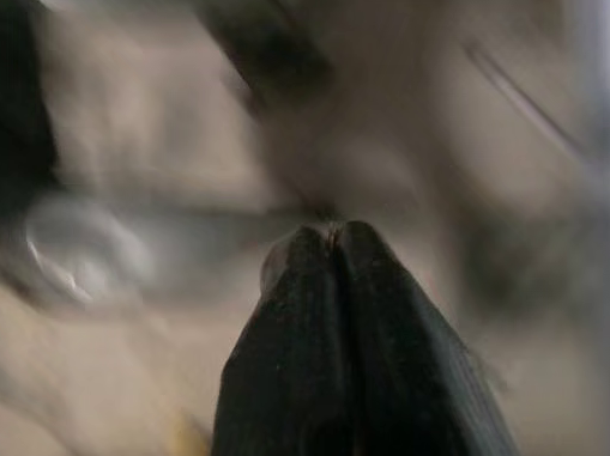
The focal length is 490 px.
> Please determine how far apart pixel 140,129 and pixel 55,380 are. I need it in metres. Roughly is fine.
Approximately 0.58 m.
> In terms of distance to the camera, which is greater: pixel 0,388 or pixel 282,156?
Pixel 0,388.
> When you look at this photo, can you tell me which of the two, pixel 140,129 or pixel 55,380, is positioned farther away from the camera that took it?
Pixel 55,380.
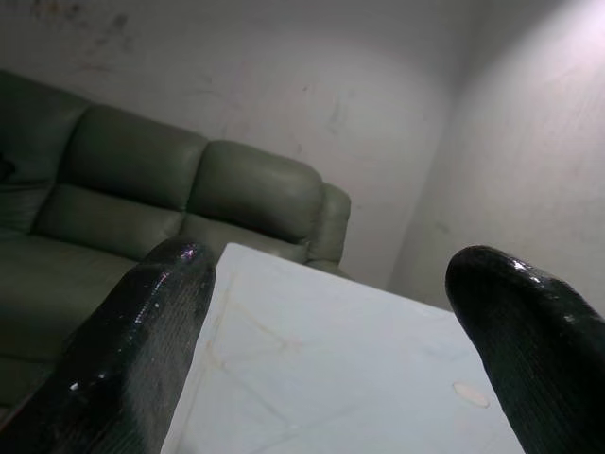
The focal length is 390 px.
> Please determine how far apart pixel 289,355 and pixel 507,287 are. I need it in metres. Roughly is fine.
Approximately 0.40 m.
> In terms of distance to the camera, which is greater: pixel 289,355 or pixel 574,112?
Pixel 574,112.
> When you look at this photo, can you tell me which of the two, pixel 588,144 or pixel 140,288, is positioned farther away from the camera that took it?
Pixel 588,144.
